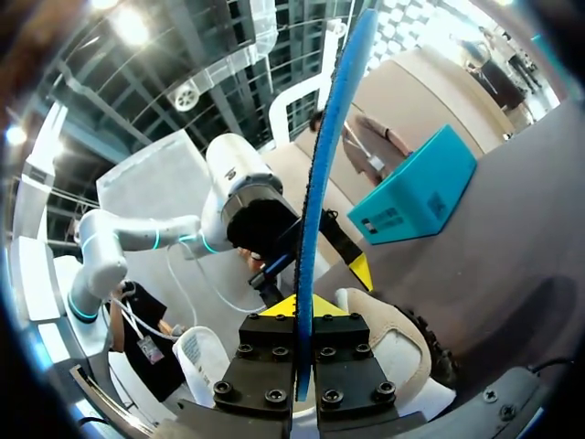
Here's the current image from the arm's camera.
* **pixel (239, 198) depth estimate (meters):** 0.18
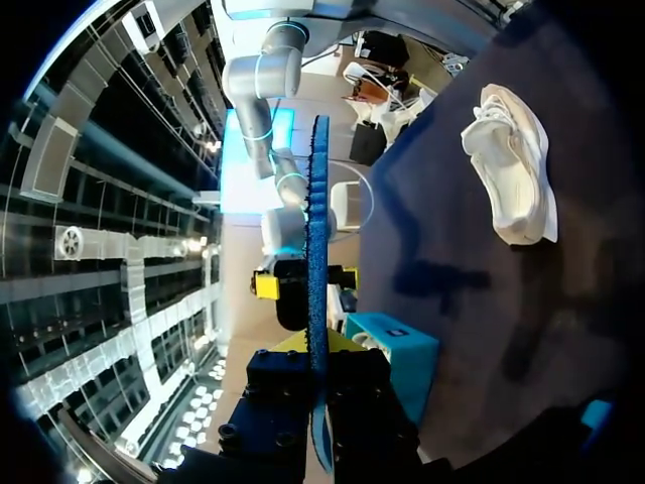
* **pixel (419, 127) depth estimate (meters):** 0.53
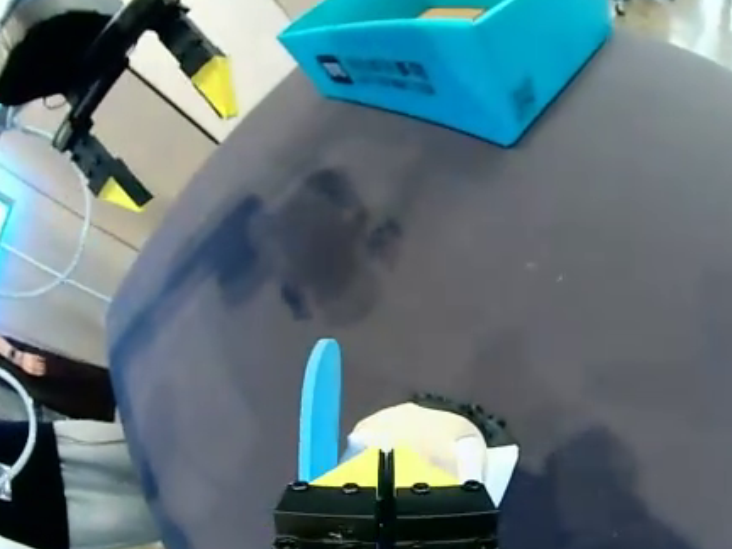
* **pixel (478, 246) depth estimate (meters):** 0.29
